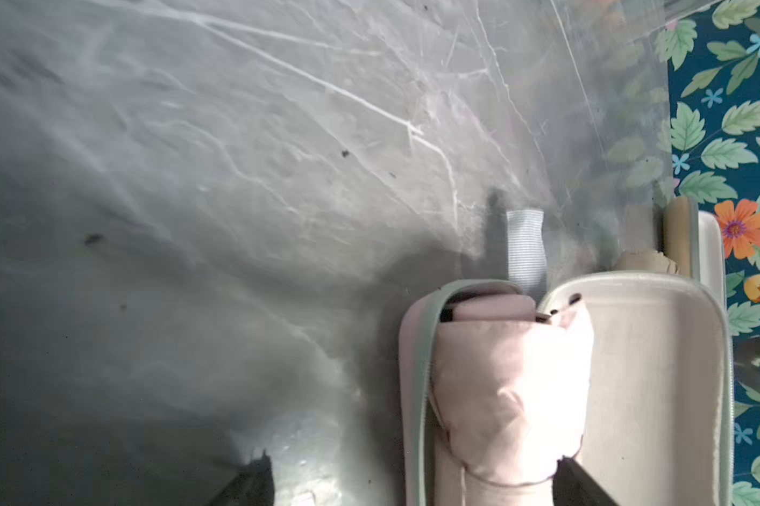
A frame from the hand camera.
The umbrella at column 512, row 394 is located 37 mm from the end effector's fingertips.
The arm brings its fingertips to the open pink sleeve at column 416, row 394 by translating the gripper 1 mm left, 3 mm up and 25 mm forward.
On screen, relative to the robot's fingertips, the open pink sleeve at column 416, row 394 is higher.
